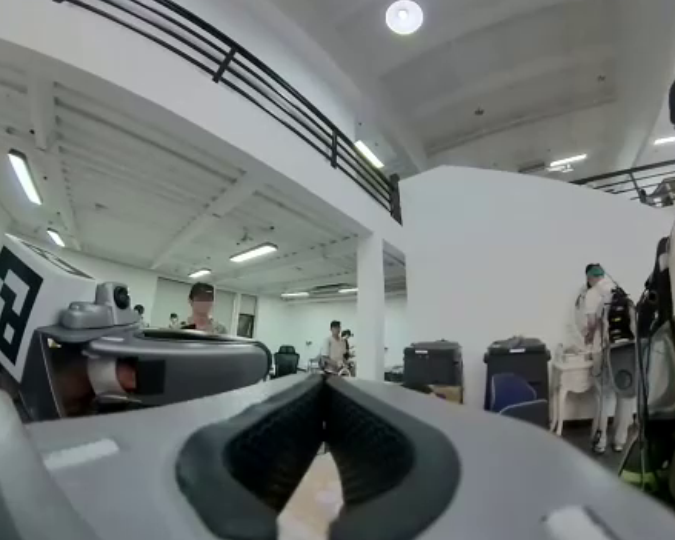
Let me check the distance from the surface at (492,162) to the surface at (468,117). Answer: 1.97 metres
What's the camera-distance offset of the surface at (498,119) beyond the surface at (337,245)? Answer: 1.02 metres
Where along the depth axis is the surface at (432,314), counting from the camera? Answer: 3.02 metres
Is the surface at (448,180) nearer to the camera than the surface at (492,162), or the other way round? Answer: The surface at (448,180)
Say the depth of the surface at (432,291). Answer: 3.09 metres
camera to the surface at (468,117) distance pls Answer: 4.92 metres
